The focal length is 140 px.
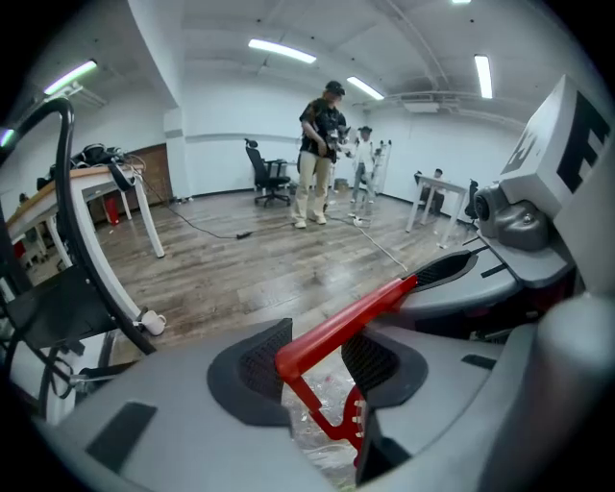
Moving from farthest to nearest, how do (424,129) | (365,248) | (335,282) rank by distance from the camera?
(424,129), (365,248), (335,282)

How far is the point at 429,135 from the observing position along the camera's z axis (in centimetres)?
286.7

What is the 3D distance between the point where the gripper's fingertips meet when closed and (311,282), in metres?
0.789

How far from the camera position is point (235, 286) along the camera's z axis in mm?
783

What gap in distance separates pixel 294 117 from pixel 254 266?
433.4cm

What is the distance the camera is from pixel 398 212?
2.759 metres

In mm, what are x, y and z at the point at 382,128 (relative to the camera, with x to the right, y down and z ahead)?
(2447, -4049, 3903)

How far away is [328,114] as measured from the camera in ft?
3.787

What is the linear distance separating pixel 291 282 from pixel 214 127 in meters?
3.994

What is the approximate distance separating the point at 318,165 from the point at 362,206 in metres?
1.686

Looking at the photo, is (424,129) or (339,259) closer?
(339,259)

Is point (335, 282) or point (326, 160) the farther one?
point (326, 160)

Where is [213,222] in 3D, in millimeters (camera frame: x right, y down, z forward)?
(-1256, -298, 1651)

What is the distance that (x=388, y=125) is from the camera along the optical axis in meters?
3.706

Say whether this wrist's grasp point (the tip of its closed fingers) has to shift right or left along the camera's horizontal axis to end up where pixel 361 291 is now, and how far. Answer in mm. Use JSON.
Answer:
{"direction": "right", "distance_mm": 295}

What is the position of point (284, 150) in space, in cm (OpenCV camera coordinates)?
(-75.8, -269.5, 364.6)

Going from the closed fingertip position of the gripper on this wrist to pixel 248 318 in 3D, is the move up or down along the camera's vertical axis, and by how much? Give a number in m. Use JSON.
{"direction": "down", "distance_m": 0.295}

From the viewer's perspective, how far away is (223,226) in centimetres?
155.3

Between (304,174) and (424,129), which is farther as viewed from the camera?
(424,129)

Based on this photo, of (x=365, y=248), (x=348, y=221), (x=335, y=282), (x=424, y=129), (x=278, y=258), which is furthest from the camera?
(x=424, y=129)

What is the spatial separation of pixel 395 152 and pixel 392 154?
0.384 ft

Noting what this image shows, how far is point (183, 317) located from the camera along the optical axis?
1.795ft

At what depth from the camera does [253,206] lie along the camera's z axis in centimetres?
235.7

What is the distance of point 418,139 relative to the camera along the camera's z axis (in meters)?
3.158

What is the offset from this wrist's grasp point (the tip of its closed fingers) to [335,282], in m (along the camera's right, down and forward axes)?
(0.144, 0.177, 0.786)

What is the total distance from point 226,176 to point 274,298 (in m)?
3.807

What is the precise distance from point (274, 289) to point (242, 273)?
264 millimetres
